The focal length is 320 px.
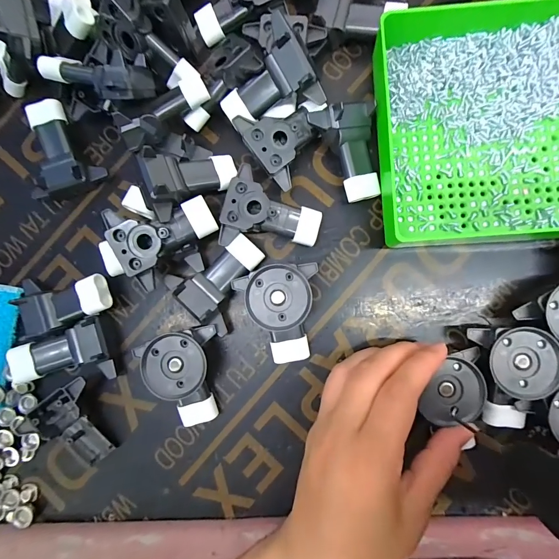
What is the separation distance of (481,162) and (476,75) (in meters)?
0.06

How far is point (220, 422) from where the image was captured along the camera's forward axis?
0.23 metres

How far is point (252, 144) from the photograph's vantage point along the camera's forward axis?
8.32 inches

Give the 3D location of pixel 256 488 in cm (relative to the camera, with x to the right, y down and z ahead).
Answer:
(-1.6, 14.7, 22.6)

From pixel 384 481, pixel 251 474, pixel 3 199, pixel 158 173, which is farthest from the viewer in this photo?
pixel 3 199

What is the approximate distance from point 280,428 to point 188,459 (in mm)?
69

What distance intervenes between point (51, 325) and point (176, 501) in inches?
6.04

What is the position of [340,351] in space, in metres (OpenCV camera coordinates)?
(0.044, 0.051, 0.228)

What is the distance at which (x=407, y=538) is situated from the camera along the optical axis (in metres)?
0.17

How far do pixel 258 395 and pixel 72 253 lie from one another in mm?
178

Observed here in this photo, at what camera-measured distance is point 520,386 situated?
196 mm

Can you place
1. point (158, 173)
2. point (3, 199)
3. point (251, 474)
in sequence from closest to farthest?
point (158, 173) → point (251, 474) → point (3, 199)

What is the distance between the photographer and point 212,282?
22.1 cm

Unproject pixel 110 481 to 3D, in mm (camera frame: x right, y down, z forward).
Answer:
(-122, 146, 231)

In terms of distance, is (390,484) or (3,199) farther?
(3,199)

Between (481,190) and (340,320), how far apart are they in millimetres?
130

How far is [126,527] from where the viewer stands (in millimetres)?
228

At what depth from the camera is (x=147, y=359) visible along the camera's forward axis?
0.21 meters

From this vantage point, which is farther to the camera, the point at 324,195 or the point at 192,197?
the point at 324,195

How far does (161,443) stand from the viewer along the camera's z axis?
23.4 centimetres

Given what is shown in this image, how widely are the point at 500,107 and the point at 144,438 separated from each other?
341 mm

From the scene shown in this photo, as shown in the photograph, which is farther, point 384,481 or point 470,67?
point 470,67

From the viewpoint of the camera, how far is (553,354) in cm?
19.5
